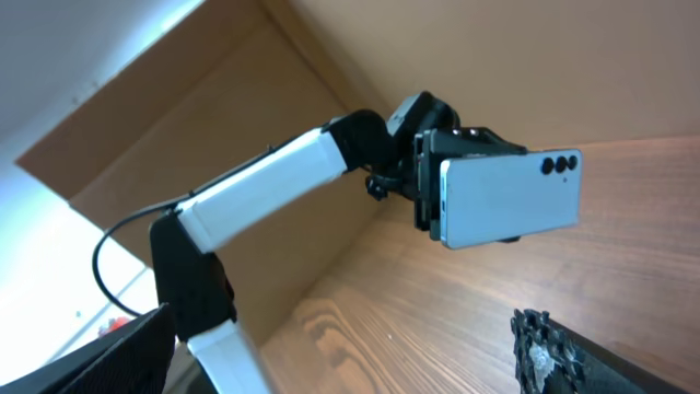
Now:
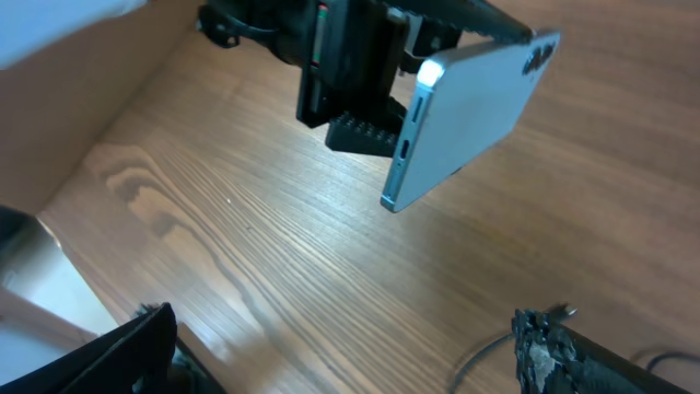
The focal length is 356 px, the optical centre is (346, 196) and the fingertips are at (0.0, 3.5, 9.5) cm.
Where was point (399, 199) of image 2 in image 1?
[450, 238]
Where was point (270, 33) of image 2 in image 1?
[397, 182]
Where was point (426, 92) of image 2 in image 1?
[444, 175]
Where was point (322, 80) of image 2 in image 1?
[424, 199]
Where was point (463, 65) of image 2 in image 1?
[465, 162]
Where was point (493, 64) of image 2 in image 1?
[499, 165]
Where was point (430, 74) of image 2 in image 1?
[444, 167]
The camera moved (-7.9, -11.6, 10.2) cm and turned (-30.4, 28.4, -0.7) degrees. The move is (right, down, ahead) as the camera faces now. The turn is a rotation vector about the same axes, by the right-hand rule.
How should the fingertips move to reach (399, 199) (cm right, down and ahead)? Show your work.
In image 1: (450, 238)
Lens distortion: small
Without the rotation = (450, 238) rotated by (30.4, -28.4, 0.7) degrees = (267, 37)
Parallax in y = 37 - 199 = -162 px
Pixels from centre = 37 - 196 = -159 px
Depth = (focal length × move down - pixels from centre × move ahead) / parallax = (356 × (-11.6) - (-159) × 10.2) / (-162) = (-4129.6 - (-1621.8)) / (-162) = -2507.8 / (-162) = 15.5 cm
Right of the camera = (x - centre x) × depth / focal length = (399 - 346) × 15.5 / 356 = 2.3 cm
Down from the camera = (y - centre y) × depth / focal length = (199 - 196) × 15.5 / 356 = 0.1 cm
Offset = (right, down, depth) - fingertips = (2.3, 0.1, 15.5) - (0.0, 3.5, 9.5) = (2.3, -3.4, 6.0) cm
Between the fingers? no
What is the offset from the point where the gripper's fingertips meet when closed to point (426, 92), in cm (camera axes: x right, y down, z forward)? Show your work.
In image 1: (444, 175)
Lens distortion: small
Without the rotation = (444, 175) rotated by (30.4, -28.4, 0.7) degrees = (262, -44)
Parallax in x = 262 - 426 = -164 px
Pixels from centre = 262 - 346 = -84 px
Depth = (focal length × move right - pixels from centre × move ahead) / parallax = (356 × (-7.9) - (-84) × 10.2) / (-164) = (-2812.4 - (-856.8)) / (-164) = -1955.6 / (-164) = 11.9 cm
Right of the camera = (x - centre x) × depth / focal length = (426 - 346) × 11.9 / 356 = 2.7 cm
Down from the camera = (y - centre y) × depth / focal length = (92 - 196) × 11.9 / 356 = -3.5 cm
Offset = (right, down, depth) - fingertips = (2.7, -3.5, 11.9) - (0.0, 3.5, 9.5) = (2.7, -7.0, 2.4) cm
Between the fingers? no
